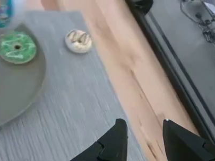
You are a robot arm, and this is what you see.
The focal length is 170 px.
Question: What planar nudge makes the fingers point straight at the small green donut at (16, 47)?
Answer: 176 mm left and 35 mm up in the gripper's frame.

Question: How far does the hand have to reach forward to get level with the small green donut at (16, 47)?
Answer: 163 mm from the fingertips.

